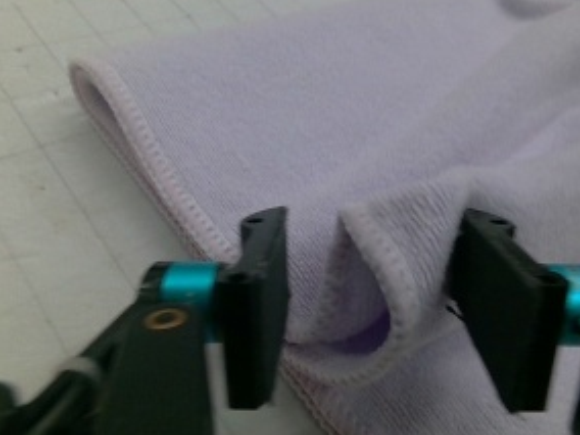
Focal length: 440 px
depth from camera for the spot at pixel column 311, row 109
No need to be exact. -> about 17 centimetres
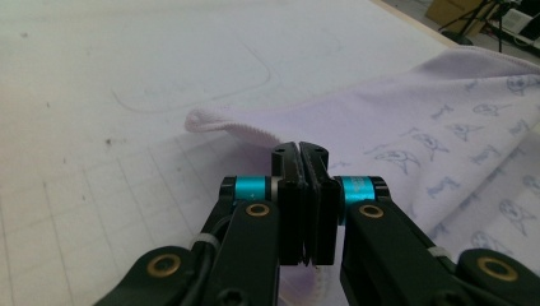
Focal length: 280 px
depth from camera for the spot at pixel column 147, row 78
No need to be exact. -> about 23 centimetres
